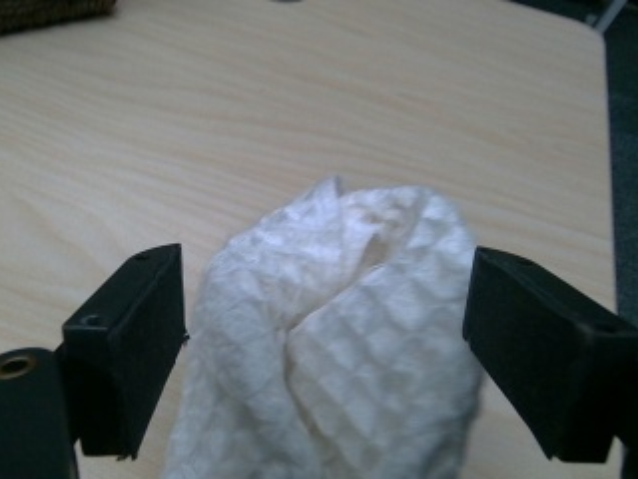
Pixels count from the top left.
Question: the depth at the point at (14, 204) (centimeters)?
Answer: 19.1 cm

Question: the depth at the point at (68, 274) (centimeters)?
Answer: 17.6 cm

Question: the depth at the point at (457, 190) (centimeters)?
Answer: 24.0 cm

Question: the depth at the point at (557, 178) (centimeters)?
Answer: 25.9 cm

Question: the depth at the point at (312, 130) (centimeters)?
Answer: 25.0 cm

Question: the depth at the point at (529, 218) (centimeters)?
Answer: 23.7 cm

